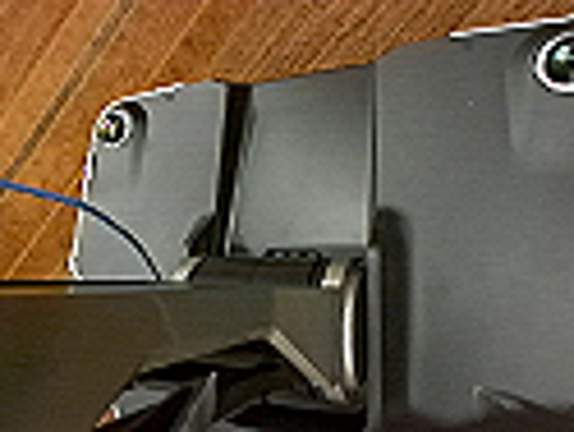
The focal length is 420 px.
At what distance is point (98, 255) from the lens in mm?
545

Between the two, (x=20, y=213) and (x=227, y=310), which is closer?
(x=227, y=310)

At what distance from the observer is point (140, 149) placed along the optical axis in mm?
550

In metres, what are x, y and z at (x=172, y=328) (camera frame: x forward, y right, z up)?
(0.191, -0.053, -0.052)

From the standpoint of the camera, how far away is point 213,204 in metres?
0.488

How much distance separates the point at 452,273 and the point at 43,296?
345mm

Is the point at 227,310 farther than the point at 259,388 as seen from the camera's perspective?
No

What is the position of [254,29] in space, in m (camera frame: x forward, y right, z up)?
(0.790, -0.061, 0.355)

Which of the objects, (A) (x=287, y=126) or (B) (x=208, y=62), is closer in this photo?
(A) (x=287, y=126)

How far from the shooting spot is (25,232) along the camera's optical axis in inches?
38.84

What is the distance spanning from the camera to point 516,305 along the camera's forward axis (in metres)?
0.376

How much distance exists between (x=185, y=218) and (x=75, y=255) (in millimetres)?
189

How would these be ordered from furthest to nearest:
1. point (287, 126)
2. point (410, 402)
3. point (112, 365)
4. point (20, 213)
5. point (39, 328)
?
point (20, 213)
point (287, 126)
point (410, 402)
point (112, 365)
point (39, 328)

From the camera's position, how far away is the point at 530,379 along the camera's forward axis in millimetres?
364

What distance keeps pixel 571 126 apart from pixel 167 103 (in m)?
0.452

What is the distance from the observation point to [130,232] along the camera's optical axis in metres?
0.537

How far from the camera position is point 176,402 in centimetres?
11.9

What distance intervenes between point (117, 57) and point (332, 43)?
49.9 cm

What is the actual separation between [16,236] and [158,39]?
1.909ft

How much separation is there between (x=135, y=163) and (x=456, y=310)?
1.388ft

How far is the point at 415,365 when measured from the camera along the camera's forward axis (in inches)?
15.09

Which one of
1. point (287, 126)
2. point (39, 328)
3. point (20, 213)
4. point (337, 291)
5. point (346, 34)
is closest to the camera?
point (39, 328)

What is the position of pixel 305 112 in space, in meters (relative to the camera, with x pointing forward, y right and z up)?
(0.509, 0.023, 0.127)
